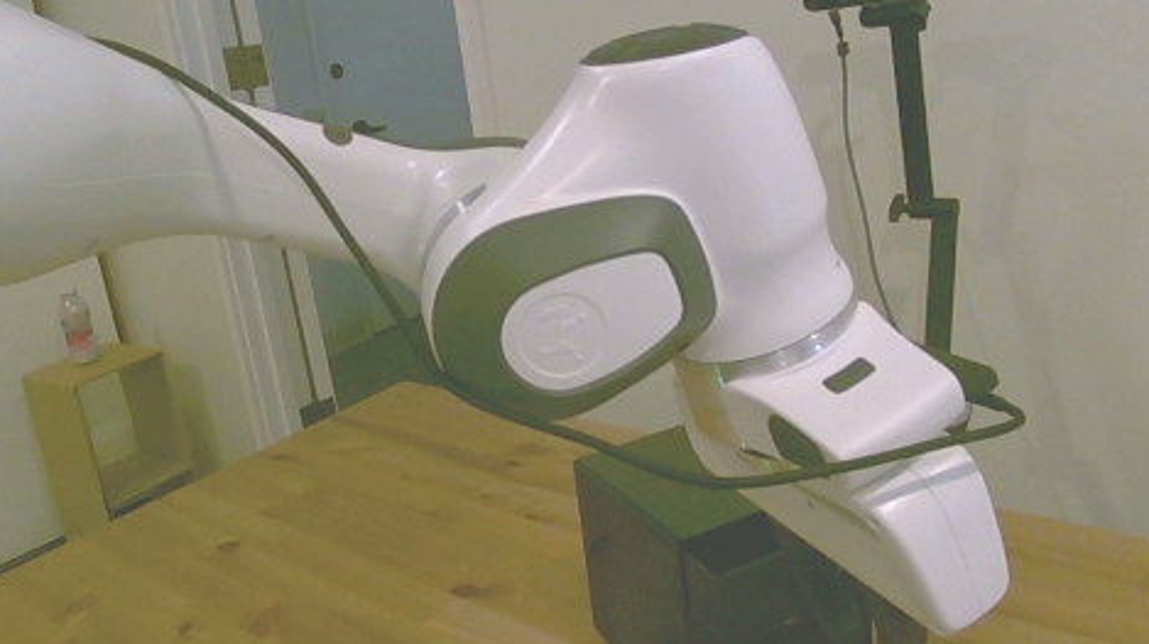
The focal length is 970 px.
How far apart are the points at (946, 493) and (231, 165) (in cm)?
32.4
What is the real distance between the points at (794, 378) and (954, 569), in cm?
9.2
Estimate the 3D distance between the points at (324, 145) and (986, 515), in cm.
31.9
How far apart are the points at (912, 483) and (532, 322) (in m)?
0.157
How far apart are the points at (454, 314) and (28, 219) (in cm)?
14.9
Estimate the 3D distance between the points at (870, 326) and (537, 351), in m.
0.147
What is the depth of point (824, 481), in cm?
37.5
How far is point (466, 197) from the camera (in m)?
0.395
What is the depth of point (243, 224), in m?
0.439
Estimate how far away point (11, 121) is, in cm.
31.3
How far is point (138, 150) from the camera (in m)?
0.372
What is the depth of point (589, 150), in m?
0.363
